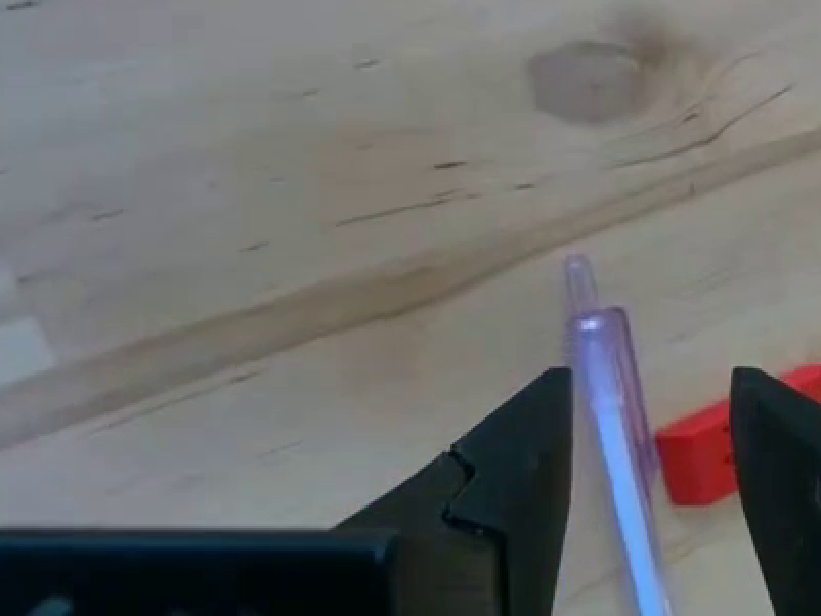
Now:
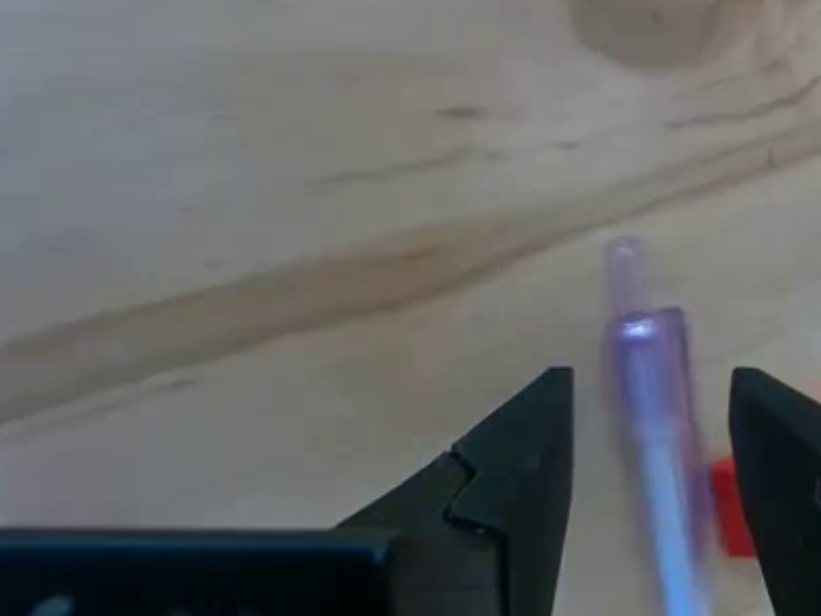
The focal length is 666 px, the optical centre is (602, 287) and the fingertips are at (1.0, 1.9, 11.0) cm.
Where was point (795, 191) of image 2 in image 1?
[713, 212]
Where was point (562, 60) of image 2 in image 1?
[520, 121]
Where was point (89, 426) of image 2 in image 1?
[162, 417]
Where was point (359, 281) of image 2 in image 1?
[369, 296]
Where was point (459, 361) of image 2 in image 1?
[450, 355]
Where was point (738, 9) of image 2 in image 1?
[658, 74]
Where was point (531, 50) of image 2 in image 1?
[496, 116]
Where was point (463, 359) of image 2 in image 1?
[453, 353]
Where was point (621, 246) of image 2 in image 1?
[574, 261]
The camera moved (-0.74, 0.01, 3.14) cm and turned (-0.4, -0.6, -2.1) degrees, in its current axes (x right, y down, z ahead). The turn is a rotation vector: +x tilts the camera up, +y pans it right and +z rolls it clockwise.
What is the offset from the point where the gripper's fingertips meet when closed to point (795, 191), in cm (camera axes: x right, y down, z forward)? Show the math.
Same point in image 1: (713, 212)
Lens distortion: small
With the camera's turn undone = (713, 212) rotated by (0.4, 0.6, 2.1) degrees = (723, 211)
Parallax in x = 723 − 795 = -72 px
Pixels from centre = 723 − 602 = 121 px
Depth = (focal length × move right − pixels from centre × move ahead) / parallax = (666 × (-0.74) − 121 × 3.14) / (-72) = (-492.84 − 379.94) / (-72) = -872.78 / (-72) = 12.1 cm
Right of the camera = (x − centre x) × depth / focal length = (795 − 602) × 12.1 / 666 = 3.5 cm
Down from the camera = (y − centre y) × depth / focal length = (191 − 287) × 12.1 / 666 = -1.7 cm
Offset = (right, down, depth) − fingertips = (3.5, -1.7, 12.1) − (1.0, 1.9, 11.0) = (2.5, -3.6, 1.1) cm
If I closed now, would that point be between the fingertips? no
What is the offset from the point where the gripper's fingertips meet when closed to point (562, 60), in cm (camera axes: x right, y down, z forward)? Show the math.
Same point in image 1: (520, 121)
Lens distortion: small
With the camera's turn undone = (520, 121) rotated by (0.4, 0.6, 2.1) degrees = (533, 113)
Parallax in y = 113 − 60 = 53 px
Pixels from centre = 113 − 287 = -174 px
Depth = (focal length × move down − pixels from centre × move ahead) / parallax = (666 × 0.01 − (-174) × 3.14) / 53 = (6.66 − (-546.36)) / 53 = 553.02 / 53 = 10.4 cm
Right of the camera = (x − centre x) × depth / focal length = (562 − 602) × 10.4 / 666 = -0.6 cm
Down from the camera = (y − centre y) × depth / focal length = (60 − 287) × 10.4 / 666 = -3.5 cm
Offset = (right, down, depth) − fingertips = (-0.6, -3.5, 10.4) − (1.0, 1.9, 11.0) = (-1.6, -5.4, -0.6) cm
If I closed now, would that point be between the fingertips? no
